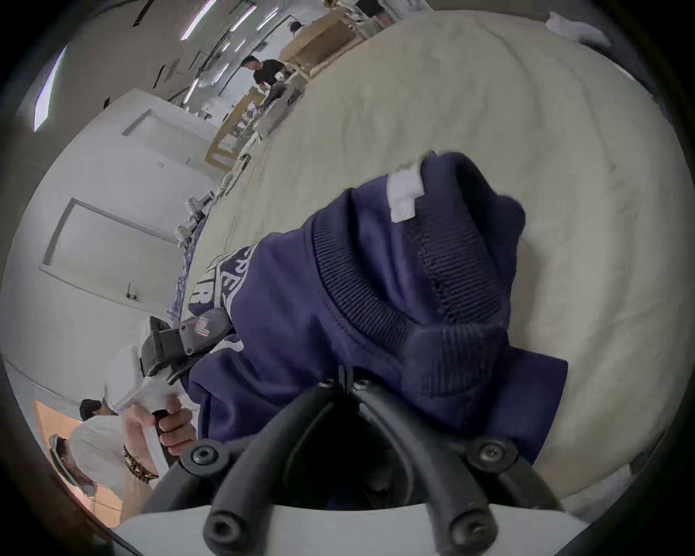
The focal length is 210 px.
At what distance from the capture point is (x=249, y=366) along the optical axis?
0.410ft

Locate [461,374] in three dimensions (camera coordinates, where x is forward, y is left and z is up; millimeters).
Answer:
(60, -39, -33)

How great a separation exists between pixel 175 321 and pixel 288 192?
2.998 ft

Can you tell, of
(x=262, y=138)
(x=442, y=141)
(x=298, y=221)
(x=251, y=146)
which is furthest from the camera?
(x=251, y=146)

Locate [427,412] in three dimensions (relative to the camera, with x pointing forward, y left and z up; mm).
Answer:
(62, -30, -49)

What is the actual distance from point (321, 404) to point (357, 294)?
0.155ft

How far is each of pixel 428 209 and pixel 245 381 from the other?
147 millimetres

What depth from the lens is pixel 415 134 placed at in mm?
145

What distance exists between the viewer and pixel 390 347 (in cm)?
7.6

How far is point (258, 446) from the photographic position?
0.050 m

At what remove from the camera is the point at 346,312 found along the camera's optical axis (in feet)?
0.269

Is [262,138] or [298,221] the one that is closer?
[298,221]

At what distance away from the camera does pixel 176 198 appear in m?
1.889

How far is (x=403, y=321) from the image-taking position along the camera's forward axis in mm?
77

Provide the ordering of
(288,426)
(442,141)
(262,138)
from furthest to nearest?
(262,138) > (442,141) > (288,426)

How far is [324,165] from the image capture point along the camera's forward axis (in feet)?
0.737

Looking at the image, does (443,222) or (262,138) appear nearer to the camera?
(443,222)

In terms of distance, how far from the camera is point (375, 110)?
0.635 ft

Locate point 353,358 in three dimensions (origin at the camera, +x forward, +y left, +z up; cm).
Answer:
(8.4, -0.3, -3.4)

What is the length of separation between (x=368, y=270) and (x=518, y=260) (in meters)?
0.079

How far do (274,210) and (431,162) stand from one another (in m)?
0.255

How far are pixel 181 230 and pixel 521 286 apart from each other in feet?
5.094

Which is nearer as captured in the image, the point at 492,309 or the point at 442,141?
the point at 492,309
